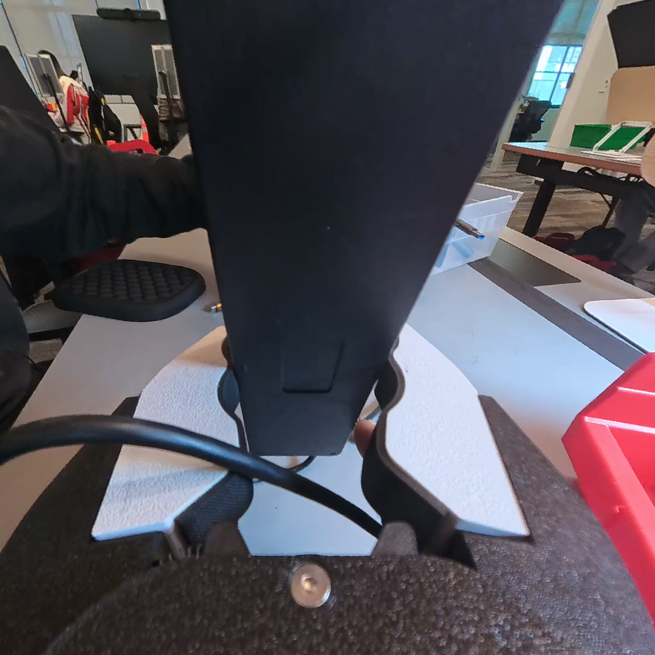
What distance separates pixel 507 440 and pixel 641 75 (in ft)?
7.636

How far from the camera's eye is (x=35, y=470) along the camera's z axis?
0.727 ft

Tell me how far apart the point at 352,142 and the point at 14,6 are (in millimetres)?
7491

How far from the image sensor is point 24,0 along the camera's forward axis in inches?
180.56

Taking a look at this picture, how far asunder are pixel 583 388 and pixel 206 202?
38.0 cm

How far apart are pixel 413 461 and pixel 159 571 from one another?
5.1cm

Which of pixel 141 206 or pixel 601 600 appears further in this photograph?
pixel 141 206

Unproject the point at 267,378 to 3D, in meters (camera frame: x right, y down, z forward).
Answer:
(-0.019, 0.017, 0.102)

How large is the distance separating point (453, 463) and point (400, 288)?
0.131ft

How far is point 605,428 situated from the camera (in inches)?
8.42

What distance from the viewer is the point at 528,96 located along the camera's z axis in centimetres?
523.5

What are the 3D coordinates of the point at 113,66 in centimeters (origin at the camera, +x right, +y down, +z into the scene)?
(-287.2, -344.4, 459.1)

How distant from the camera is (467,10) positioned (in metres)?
0.044

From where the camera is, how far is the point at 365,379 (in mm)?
106

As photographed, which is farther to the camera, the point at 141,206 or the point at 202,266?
the point at 202,266

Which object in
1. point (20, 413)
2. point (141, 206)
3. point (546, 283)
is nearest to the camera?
point (20, 413)

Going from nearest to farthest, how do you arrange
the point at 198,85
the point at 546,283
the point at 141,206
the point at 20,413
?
the point at 198,85 → the point at 20,413 → the point at 141,206 → the point at 546,283

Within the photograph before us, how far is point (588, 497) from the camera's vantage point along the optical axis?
0.197m

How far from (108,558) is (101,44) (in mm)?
6466

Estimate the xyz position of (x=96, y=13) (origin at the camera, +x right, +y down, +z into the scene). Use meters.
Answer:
(-3.242, -4.327, 4.822)

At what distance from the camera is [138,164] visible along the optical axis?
425 millimetres

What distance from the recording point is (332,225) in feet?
0.216

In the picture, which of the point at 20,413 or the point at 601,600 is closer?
the point at 601,600
